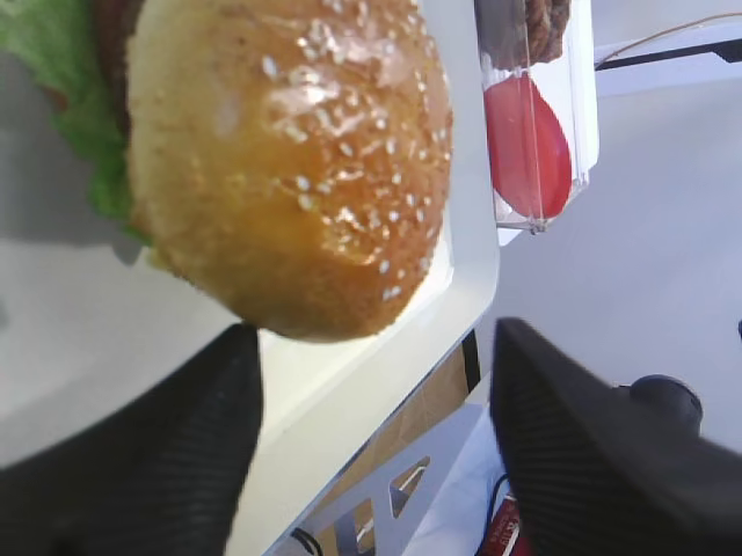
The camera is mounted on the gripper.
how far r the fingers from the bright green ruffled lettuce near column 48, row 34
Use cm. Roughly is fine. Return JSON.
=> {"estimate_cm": 9}
